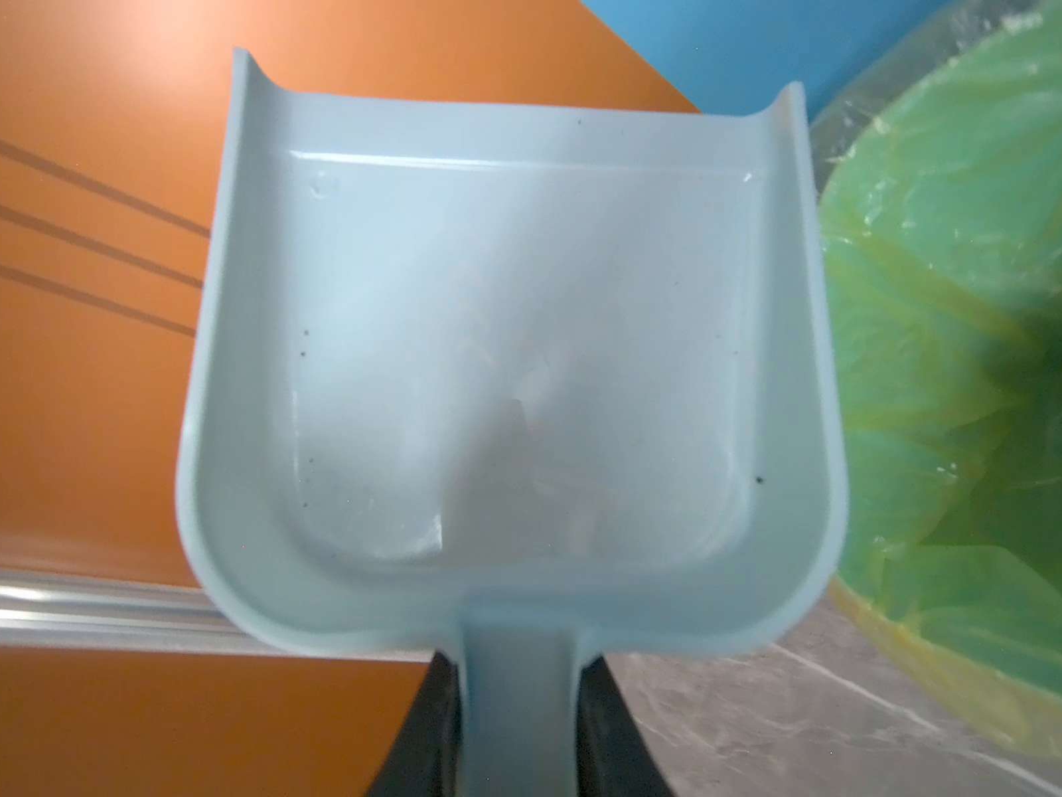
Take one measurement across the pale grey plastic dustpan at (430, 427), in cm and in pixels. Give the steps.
Physical span ≈ 12.3 cm
Endpoints: (186, 413), (842, 452)
Apparent span = sqrt((842 - 186)^2 + (452 - 413)^2) = 657 px
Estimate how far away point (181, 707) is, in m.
0.459
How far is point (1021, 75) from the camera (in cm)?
16.8
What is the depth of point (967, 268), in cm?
22.7
